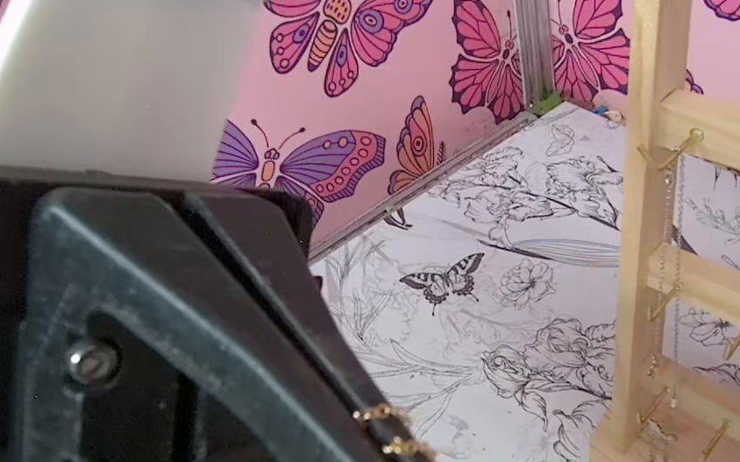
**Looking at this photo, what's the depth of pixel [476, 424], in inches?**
18 inches.

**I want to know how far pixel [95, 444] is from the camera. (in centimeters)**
11 centimeters.

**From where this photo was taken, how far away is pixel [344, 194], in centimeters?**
77 centimeters.

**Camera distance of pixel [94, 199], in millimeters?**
111 millimeters.

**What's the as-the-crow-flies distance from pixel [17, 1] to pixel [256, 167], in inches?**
23 inches.

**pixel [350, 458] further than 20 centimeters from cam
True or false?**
False.

